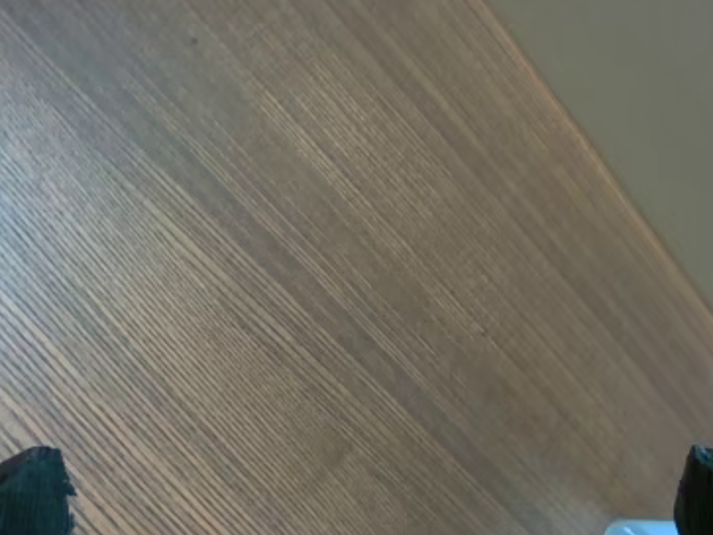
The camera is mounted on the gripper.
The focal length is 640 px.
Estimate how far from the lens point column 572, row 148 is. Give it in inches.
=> 17.3
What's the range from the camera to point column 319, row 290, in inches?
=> 12.3
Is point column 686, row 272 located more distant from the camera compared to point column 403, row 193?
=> Yes.
